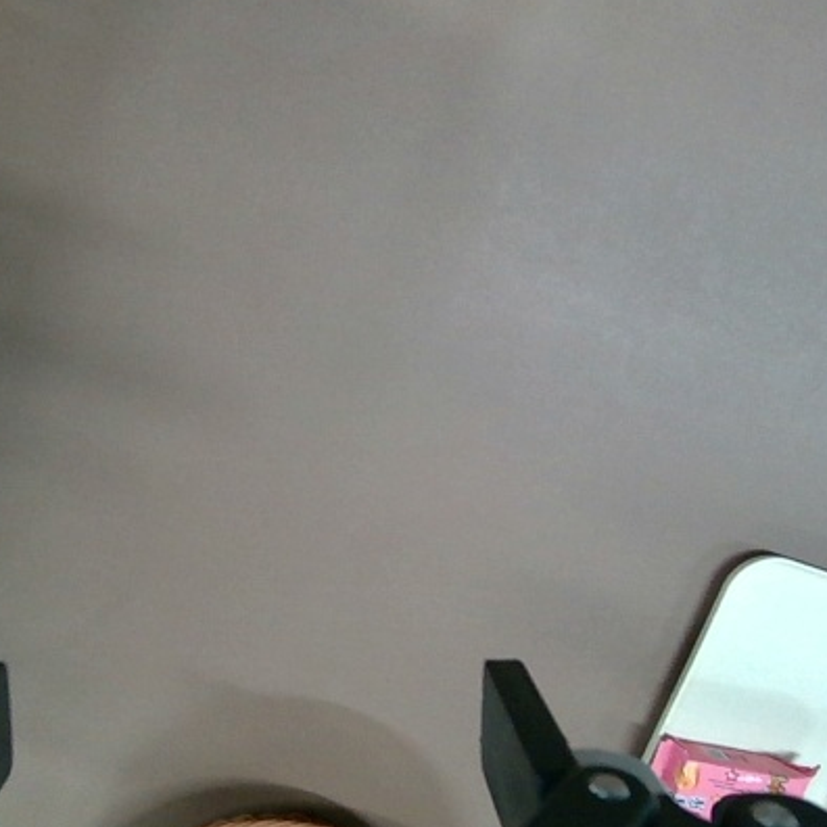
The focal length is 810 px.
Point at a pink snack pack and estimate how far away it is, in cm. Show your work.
Pixel: (700, 771)
Edge pixels: (655, 771), (798, 797)
Size in pixels = √((798 − 655)² + (797 − 771)²) = 145 px
Physical size ≈ 10.4 cm
Distance from the camera = focal length × physical size / size in pixels = 810 × 10.4 / 145 = 58.1 cm
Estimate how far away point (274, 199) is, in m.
0.506
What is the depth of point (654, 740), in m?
0.564
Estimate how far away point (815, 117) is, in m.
0.495
